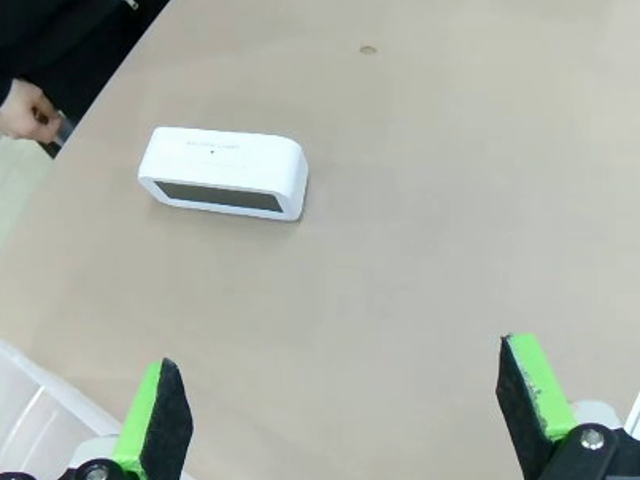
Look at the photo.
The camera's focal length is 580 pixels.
Q: Give me the direct distance from the table seen at (470, 129) to the point at (418, 26). Reply in plain English.
A: Around 12.6 cm.
Q: Please report the distance between the lens and the table seen at (470, 129). Reply in plain English.
A: It's roughly 50.2 cm from the lens.
Q: For the point at (418, 26) and the point at (227, 464), whose distance to the camera is larger? Reply in plain English.
A: The farther one is the point at (418, 26).
Q: Tell me the distance from the viewpoint to the point at (289, 118). Reply in plain English.
A: 53.2 cm or so.
Q: What distance separates the point at (70, 369) from the camera? Reply in plain English.
A: Approximately 49.1 cm.
